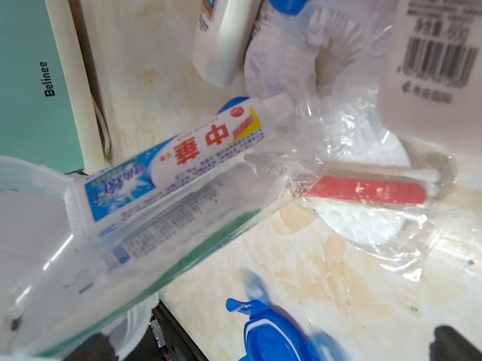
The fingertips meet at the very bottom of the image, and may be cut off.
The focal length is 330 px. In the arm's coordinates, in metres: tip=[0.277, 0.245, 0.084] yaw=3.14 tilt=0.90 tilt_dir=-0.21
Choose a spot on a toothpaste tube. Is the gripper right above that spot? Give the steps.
Toothpaste tube: at (168, 163)
Spot straight below the gripper: (414, 254)
Offset right in the picture ≈ -0.054 m
Offset up in the picture ≈ 0.040 m
Picture right, in the arm's axes = (cos(yaw), sin(yaw)) = (cos(3.14), sin(3.14)) = (-1.000, 0.002)
Picture up, in the arm's axes = (-sin(yaw), cos(yaw)) = (-0.002, -1.000)
Move = offset right × picture right + offset up × picture up = -0.054 × (-1.000, 0.002) + 0.040 × (-0.002, -1.000) = (0.054, -0.040) m
Goal = tip + move = (0.277, 0.245) + (0.054, -0.040) = (0.331, 0.205) m
Distance to move = √(0.054² + (-0.040)²) = 0.067 m
Lined up (within 0.02 m)? 0.067 ≥ 0.02, so no
